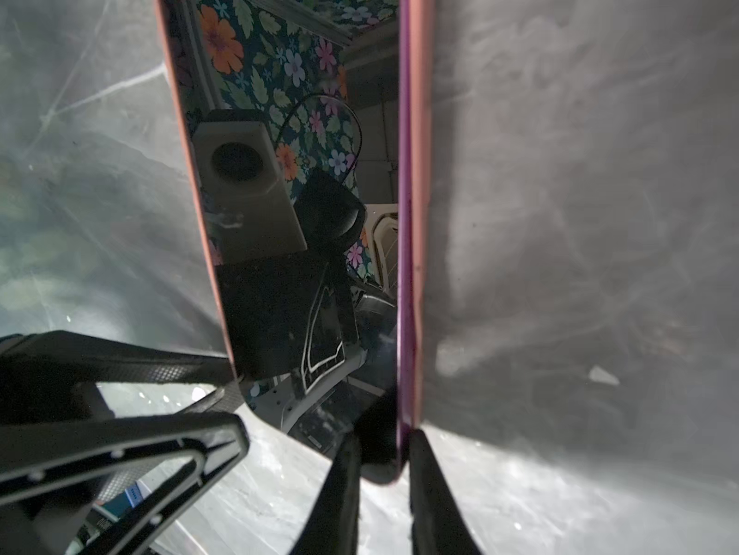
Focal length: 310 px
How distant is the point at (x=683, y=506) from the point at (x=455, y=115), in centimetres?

10.5

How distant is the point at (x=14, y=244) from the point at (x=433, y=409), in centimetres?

27.6

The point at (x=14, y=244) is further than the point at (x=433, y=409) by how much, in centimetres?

10.7

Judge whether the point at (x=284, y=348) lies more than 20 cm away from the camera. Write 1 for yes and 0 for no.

0

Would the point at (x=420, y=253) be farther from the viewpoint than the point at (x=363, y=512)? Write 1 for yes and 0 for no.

0

